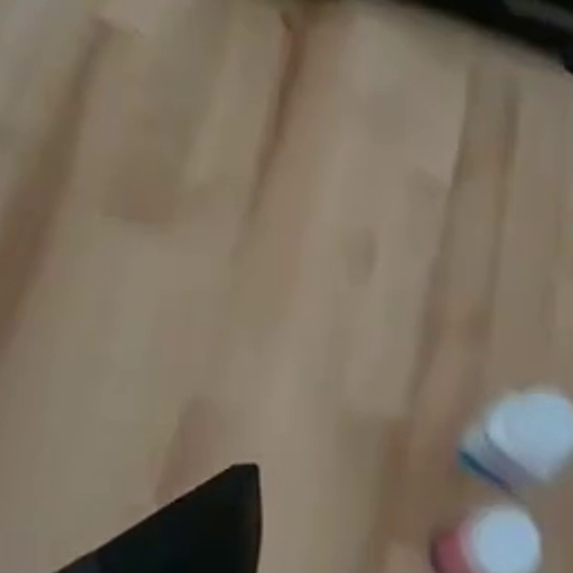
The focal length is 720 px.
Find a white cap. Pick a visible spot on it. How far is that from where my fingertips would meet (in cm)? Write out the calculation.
Where the fingertips would meet: at (440, 503), depth ≈ 11.0 cm
White cap: at (498, 536), depth ≈ 38.1 cm
Ahead = object depth - fingertip depth = 38.1 - 11.0 = 27.1 cm
Right of the fingertips ≈ 5.6 cm
Down from the fingertips ≈ 6.5 cm
Straight-line distance = sqrt(ahead^2 + right^2 + down^2) = sqrt(27.1^2 + 5.6^2 + 6.5^2) = 28.4 cm
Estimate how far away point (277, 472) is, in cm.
44.0
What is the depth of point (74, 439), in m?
0.416
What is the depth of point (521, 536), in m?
0.383
